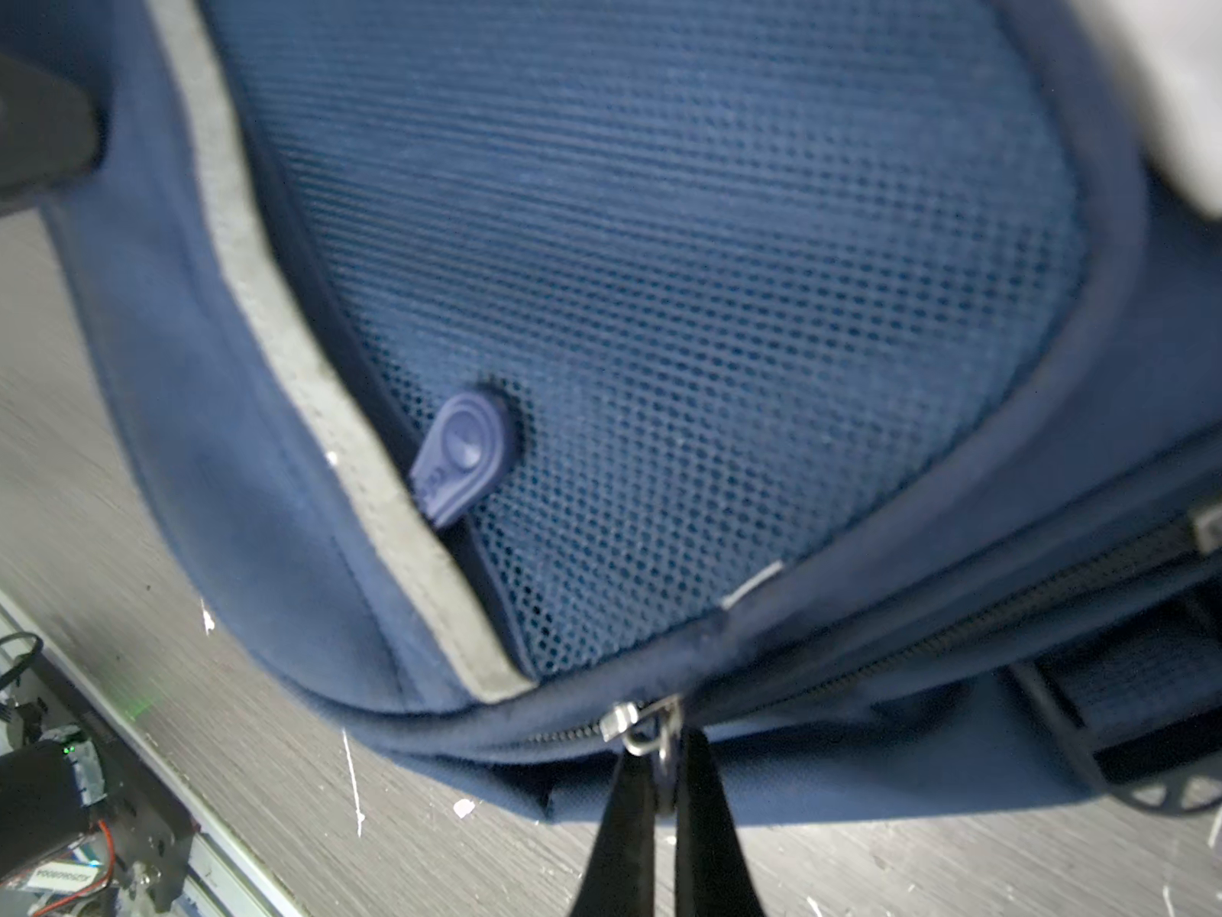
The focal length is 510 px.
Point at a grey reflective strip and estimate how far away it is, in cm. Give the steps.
Location: (415, 558)
Edge pixels: (167, 58), (488, 702)
Size in pixels = √((488 − 167)² + (702 − 58)²) = 720 px
Actual size ≈ 13.0 cm
Depth = focal length × actual size / size in pixels = 510 × 13.0 / 720 = 9.2 cm
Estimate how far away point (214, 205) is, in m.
0.094
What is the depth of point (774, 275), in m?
0.067
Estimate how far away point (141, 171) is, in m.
0.101
